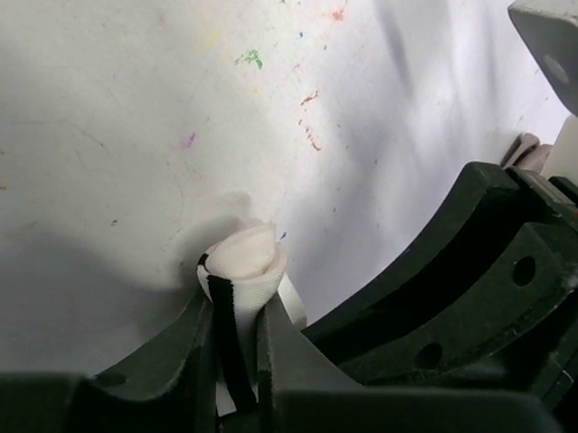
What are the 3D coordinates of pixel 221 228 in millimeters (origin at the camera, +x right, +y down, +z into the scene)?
(-22, 4, 144)

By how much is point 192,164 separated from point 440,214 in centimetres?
8.2

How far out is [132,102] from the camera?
0.105 m

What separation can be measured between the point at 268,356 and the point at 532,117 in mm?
367

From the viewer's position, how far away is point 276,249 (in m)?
0.139

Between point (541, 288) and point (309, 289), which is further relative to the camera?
point (309, 289)

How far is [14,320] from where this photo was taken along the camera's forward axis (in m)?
0.100

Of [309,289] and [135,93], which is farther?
[309,289]

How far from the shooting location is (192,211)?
132 millimetres

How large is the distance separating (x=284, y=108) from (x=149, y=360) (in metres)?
0.093

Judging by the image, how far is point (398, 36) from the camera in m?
0.184

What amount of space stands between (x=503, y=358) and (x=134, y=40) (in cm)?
11.7

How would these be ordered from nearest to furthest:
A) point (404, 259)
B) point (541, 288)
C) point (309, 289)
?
point (541, 288)
point (404, 259)
point (309, 289)

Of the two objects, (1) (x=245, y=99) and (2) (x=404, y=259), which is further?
(2) (x=404, y=259)

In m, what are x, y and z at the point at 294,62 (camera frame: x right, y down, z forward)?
(0.001, -0.047, 0.143)

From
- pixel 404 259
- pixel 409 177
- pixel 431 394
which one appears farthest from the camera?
pixel 409 177

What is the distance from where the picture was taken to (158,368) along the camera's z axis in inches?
3.06

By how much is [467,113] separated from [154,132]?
0.686ft

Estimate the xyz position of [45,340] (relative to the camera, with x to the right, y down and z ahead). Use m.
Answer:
(-0.061, 0.031, 0.109)

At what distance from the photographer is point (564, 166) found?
14.1 cm

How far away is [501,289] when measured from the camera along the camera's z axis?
0.371ft

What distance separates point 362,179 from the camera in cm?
20.3

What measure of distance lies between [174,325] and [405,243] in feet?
0.629
